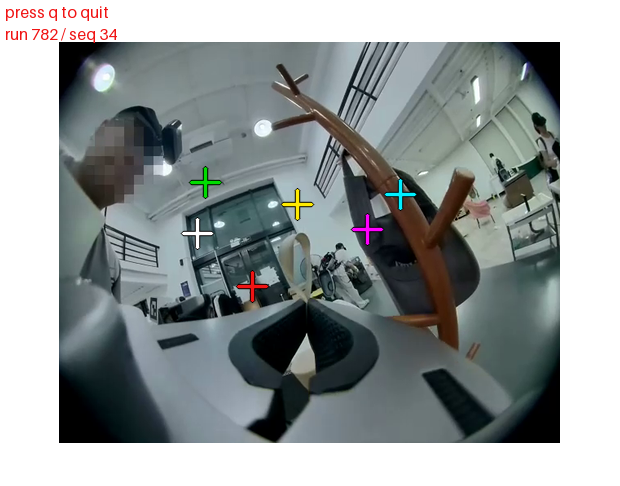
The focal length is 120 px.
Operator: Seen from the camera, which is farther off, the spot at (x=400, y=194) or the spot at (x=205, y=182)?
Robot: spot at (x=205, y=182)
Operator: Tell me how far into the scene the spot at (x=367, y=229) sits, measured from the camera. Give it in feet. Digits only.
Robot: 0.6
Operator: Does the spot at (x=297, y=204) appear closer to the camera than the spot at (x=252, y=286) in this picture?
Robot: No.
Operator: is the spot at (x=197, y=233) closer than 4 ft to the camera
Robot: No.
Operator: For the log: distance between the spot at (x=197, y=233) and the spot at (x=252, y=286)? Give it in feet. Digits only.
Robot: 9.0
